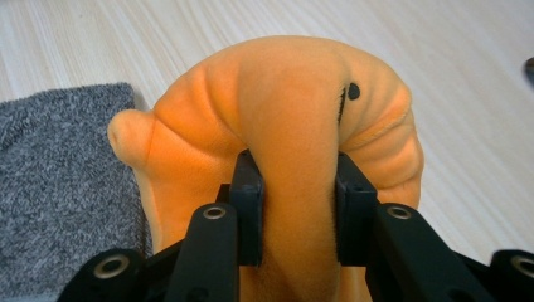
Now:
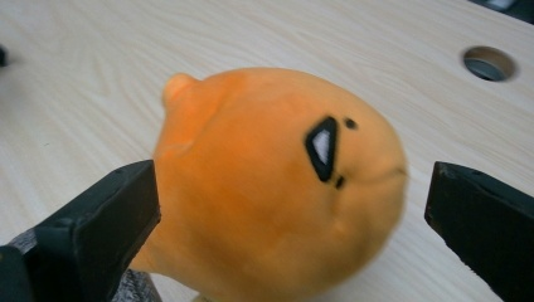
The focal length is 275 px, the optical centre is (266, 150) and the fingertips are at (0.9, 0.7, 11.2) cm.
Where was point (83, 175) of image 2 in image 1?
[111, 58]
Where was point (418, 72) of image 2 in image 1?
[475, 65]
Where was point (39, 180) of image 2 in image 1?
[67, 49]
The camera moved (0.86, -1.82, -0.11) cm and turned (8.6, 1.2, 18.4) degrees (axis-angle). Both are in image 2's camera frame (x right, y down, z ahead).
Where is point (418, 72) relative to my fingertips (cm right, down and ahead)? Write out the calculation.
Match in image 1: (475, 65)
Lens distortion: small
Without the rotation = (475, 65) rotated by (-8.6, -1.2, -18.4) degrees = (428, 53)
Shift in y = 53 − 72 = -19 px
Pixels from centre = 53 − 150 = -97 px
Depth = (focal length × move down − pixels from centre × move ahead) / shift = (275 × (-1.82) − (-97) × (-0.11)) / (-19) = (-500.5 − 10.67) / (-19) = -511.17 / (-19) = 26.9 cm
Right of the camera ≈ 15.0 cm
Down from the camera ≈ -7.8 cm
Offset = (right, down, depth) − fingertips = (15.0, -7.8, 26.9) − (0.9, 0.7, 11.2) = (14.1, -8.5, 15.7) cm
If I closed now, would that point be between the fingertips? no
